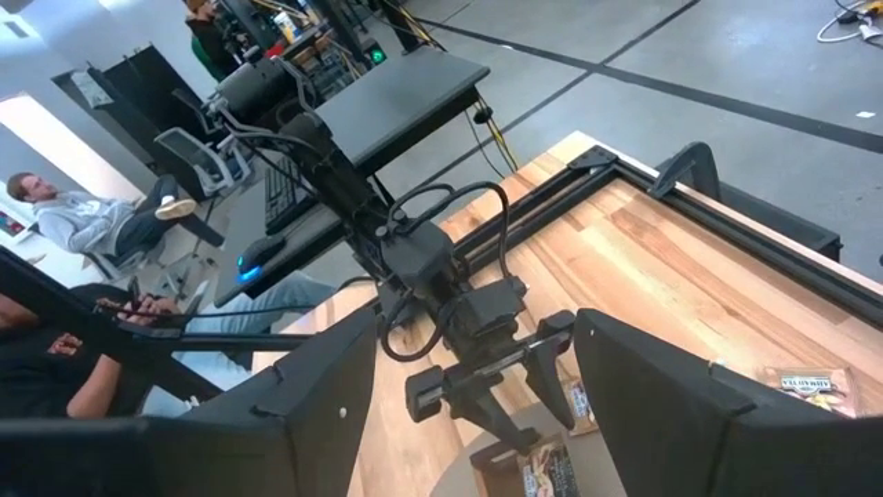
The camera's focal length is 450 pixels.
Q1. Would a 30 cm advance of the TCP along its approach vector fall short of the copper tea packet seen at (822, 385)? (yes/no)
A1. No.

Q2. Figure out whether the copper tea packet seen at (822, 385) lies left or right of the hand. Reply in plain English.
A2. Relative to the end effector, the copper tea packet seen at (822, 385) falls on the right.

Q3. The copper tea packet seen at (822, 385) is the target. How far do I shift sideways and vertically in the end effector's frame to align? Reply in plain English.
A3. The in-plane displacement from the gripper axis to the copper tea packet seen at (822, 385) amounts to 31.5 cm right and 18.3 cm down.

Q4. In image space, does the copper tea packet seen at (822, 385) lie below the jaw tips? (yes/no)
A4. Yes.

